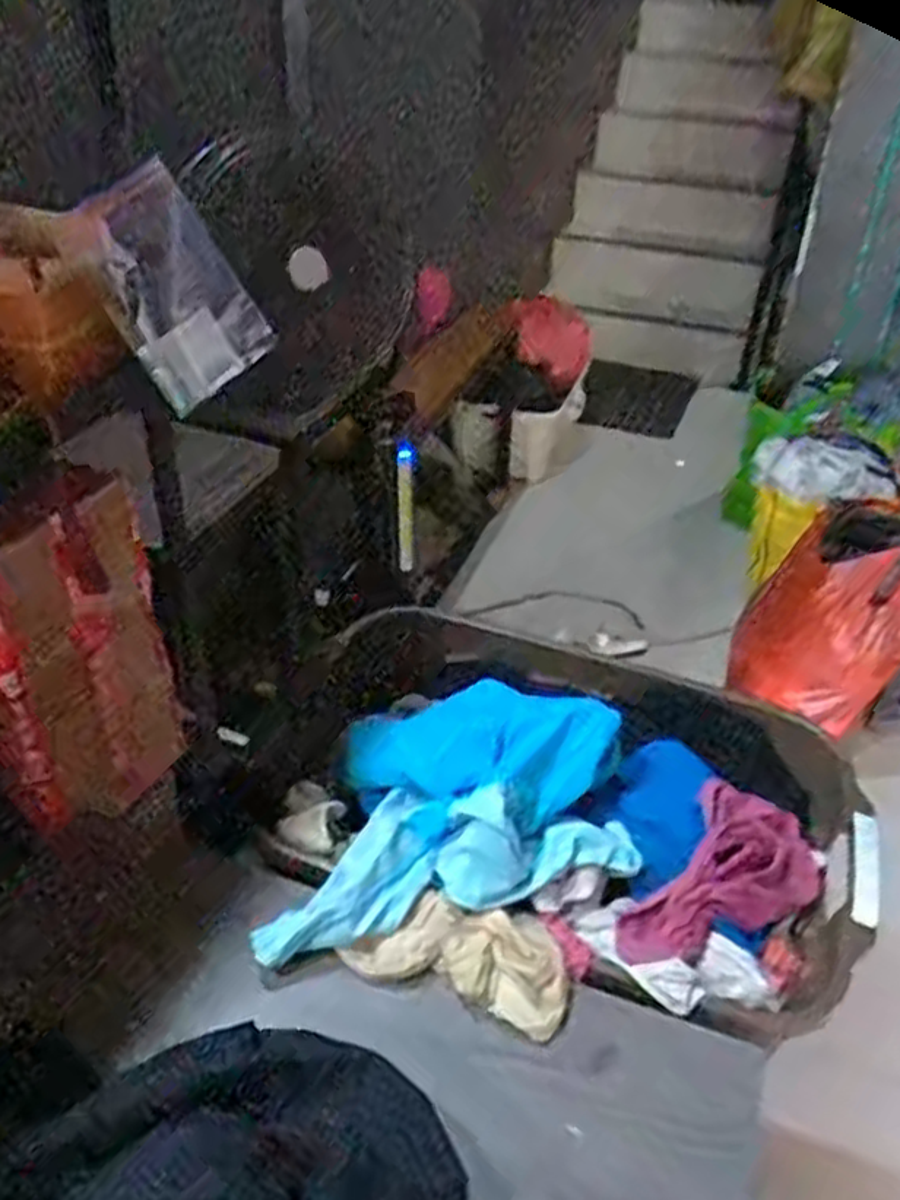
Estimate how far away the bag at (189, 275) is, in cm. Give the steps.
Edge pixels: (106, 190), (229, 383)
Actual size ≈ 20.6 cm
Size in pixels = √((229 - 106)² + (383 - 190)²) = 229 px
Focal length ≈ 960 px
Distance = focal length · actual size / size in pixels = 960 · 20.6 / 229 = 86.4 cm
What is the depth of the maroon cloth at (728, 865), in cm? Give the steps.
Edge pixels: (745, 792), (634, 965)
Actual size ≈ 17.5 cm
Size in pixels = √((745 - 634)² + (965 - 792)²) = 206 px
Distance = focal length · actual size / size in pixels = 960 · 17.5 / 206 = 81.6 cm
